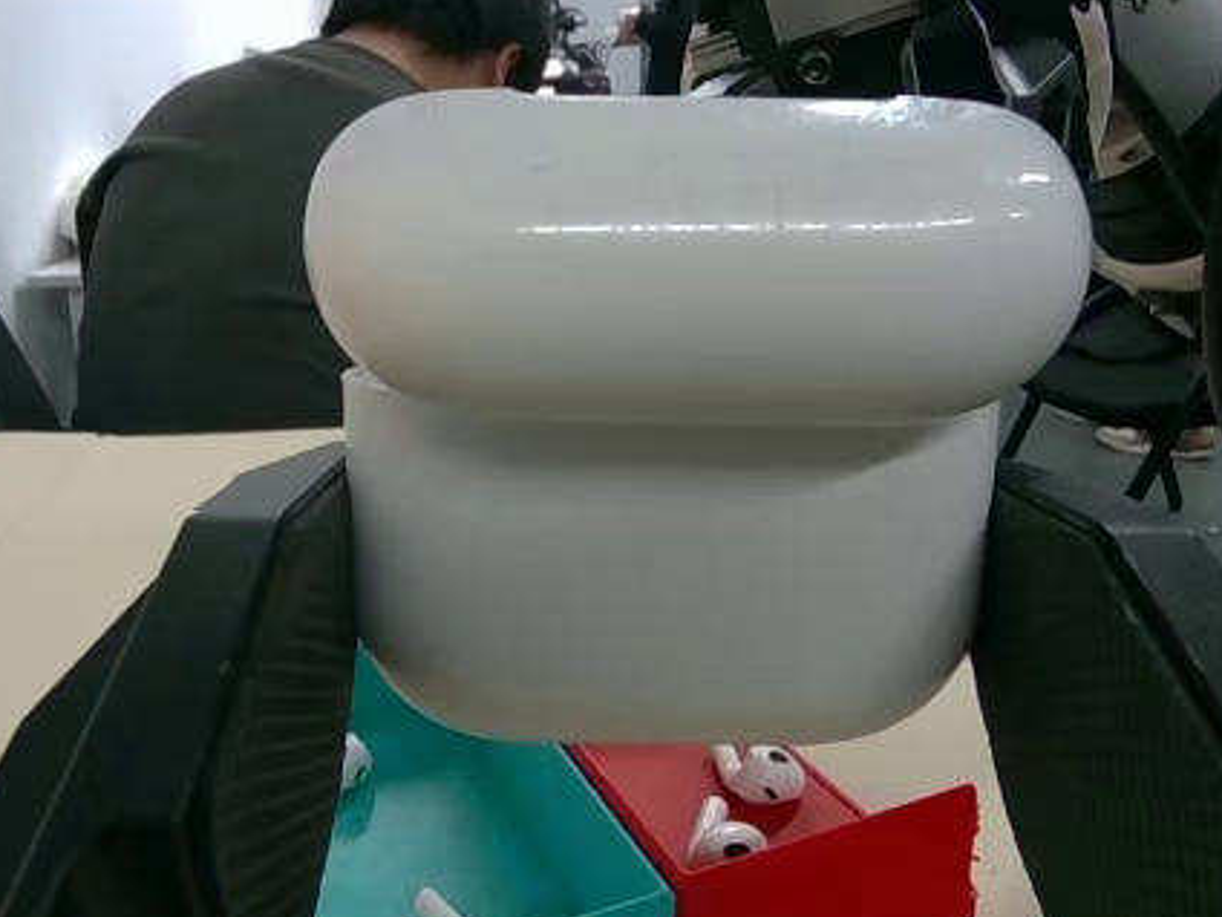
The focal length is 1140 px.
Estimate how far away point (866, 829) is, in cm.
25.2
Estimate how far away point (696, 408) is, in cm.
7.9
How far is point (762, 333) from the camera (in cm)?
7.6
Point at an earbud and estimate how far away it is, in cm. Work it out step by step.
Location: (762, 774)
Endpoints: (719, 774), (802, 774)
Span in the image = 802 − 719 = 83 px
True span ≈ 2.3 cm
Distance = focal length × true span ÷ span in the image = 1140 × 2.3 ÷ 83 = 31.6 cm
